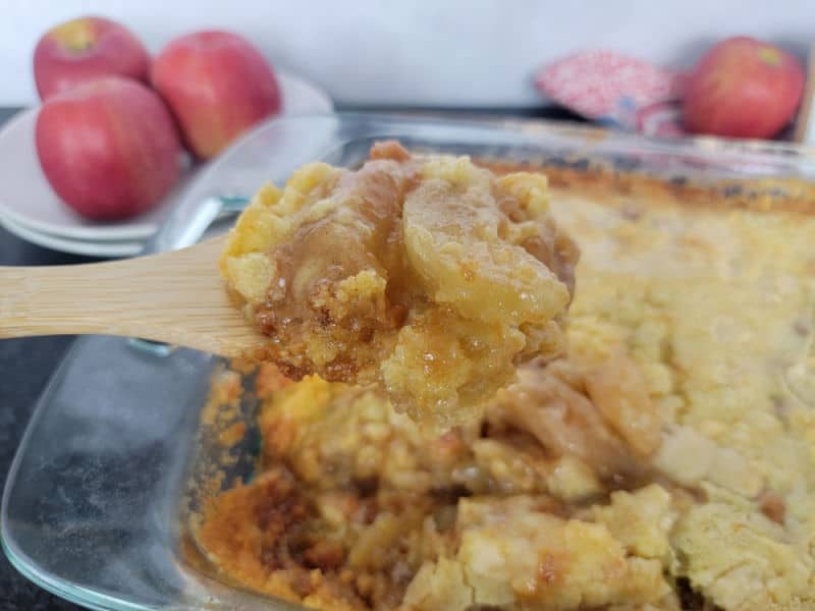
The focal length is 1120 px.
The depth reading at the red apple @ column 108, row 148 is 24.0 inches.
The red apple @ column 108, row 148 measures 3.0 inches across.
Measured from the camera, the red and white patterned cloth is 27.5 inches away.
